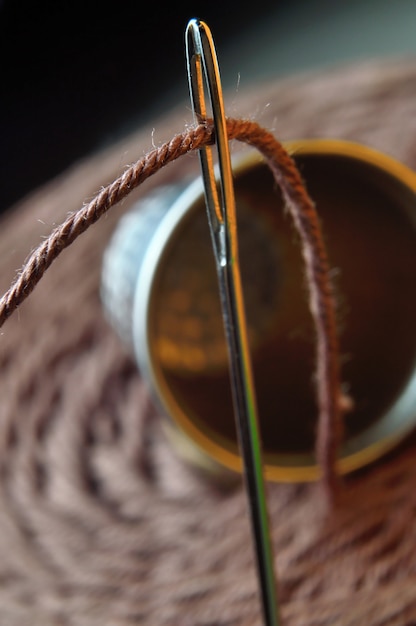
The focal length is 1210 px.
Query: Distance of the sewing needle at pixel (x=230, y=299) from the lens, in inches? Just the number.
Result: 2.1
